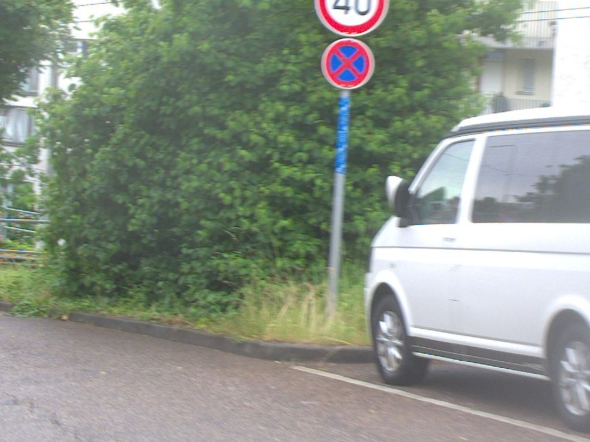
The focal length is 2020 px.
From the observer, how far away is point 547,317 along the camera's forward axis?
12501mm

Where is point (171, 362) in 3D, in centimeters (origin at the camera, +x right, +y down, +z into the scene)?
(-103, 118, 1698)

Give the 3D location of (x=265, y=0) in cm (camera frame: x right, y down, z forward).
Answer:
(-25, -186, 1719)

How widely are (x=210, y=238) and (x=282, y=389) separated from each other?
4.68 meters

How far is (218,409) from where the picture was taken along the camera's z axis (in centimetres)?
1394

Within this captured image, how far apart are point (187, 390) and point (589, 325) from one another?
12.6ft

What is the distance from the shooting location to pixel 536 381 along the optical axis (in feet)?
41.8

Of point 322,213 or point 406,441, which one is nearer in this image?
point 406,441

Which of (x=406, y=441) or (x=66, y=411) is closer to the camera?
(x=406, y=441)

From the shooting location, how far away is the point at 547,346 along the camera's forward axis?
494 inches

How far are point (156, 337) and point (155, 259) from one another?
2397mm

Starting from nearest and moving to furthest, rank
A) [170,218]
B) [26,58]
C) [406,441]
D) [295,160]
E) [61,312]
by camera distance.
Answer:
[406,441], [295,160], [170,218], [61,312], [26,58]

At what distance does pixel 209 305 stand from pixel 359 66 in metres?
5.00

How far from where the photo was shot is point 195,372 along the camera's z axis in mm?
16489

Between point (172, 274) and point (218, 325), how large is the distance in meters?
2.47

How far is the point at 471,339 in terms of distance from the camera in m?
13.7

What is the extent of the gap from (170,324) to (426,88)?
140 inches

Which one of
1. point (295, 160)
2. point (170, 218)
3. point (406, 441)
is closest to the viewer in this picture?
point (406, 441)

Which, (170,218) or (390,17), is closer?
(390,17)

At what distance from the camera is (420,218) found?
14.4 metres

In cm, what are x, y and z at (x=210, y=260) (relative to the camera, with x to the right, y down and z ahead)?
(-82, 38, 1958)

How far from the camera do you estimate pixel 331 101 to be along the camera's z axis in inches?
690

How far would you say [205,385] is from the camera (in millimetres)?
15509
